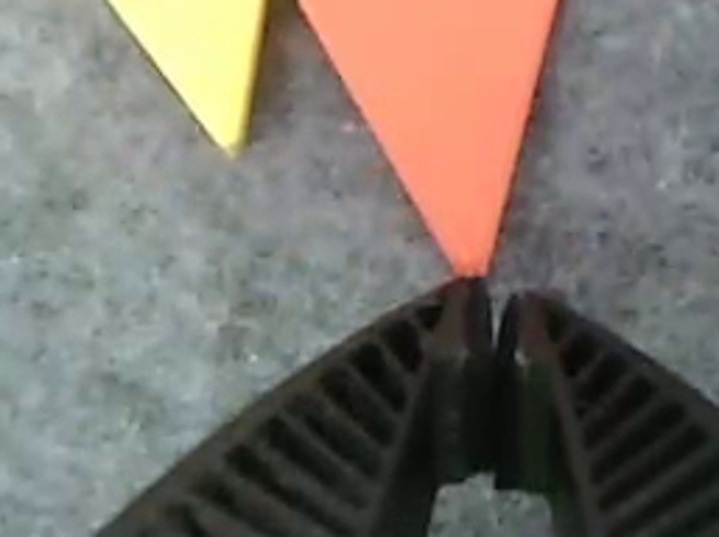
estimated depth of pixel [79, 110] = 0.135m
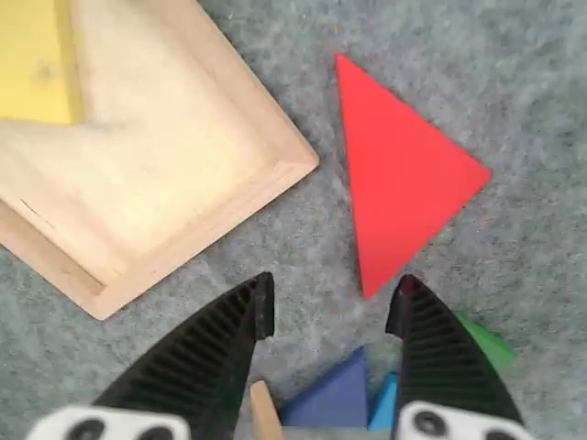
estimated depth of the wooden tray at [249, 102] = 0.136m
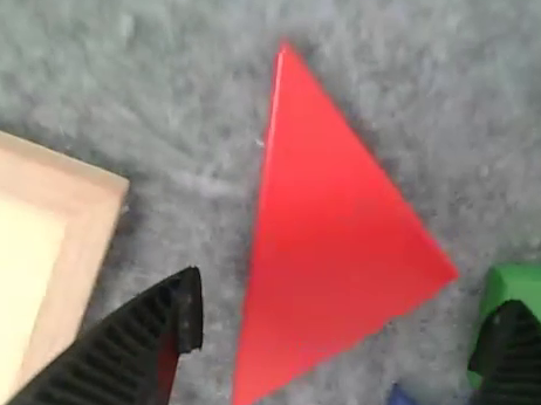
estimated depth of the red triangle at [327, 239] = 0.127m
